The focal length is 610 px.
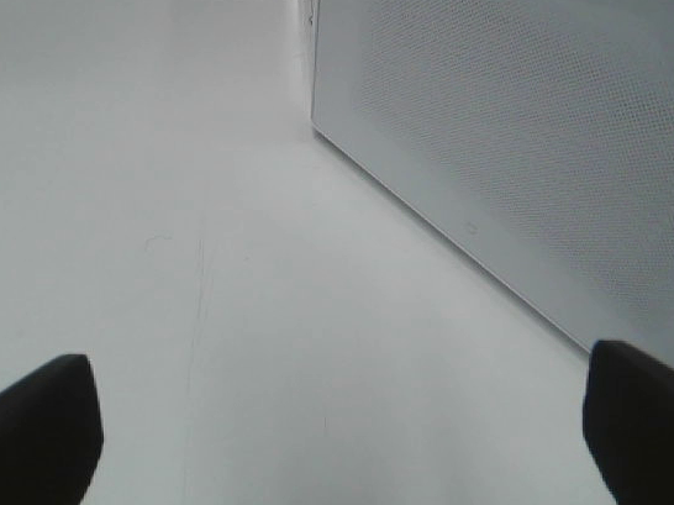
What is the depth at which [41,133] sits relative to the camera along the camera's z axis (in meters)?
0.522

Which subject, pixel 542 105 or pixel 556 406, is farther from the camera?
pixel 556 406

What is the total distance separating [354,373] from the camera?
40.0cm

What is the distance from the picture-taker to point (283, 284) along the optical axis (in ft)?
1.446

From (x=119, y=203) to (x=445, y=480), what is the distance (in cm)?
31.3

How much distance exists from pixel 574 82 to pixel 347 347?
0.215 metres

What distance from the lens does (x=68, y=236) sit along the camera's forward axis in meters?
0.456

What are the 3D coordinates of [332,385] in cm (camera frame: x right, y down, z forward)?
(-0.3, 8.6, 39.3)

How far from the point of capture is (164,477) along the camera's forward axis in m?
0.351

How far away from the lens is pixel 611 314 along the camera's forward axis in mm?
377

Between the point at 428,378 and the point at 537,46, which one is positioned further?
the point at 428,378

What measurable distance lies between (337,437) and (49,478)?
28.3 cm

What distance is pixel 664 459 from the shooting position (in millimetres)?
96

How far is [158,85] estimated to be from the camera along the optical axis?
0.575 m

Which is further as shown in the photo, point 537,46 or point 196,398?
point 196,398

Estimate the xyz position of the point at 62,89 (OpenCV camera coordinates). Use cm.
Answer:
(-24.9, -14.8, 56.1)

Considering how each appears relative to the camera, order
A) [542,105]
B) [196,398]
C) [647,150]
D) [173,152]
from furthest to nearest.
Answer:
[173,152]
[196,398]
[542,105]
[647,150]

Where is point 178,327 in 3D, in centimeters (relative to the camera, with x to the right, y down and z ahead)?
(-10.6, 5.0, 41.3)

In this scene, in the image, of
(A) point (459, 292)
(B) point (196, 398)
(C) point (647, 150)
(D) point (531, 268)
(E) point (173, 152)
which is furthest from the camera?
(E) point (173, 152)

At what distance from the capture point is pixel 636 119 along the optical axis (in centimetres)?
29.9

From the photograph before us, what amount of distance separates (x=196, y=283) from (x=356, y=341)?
0.397ft

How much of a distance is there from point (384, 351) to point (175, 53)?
38.0 cm

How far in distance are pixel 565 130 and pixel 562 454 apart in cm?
19.6
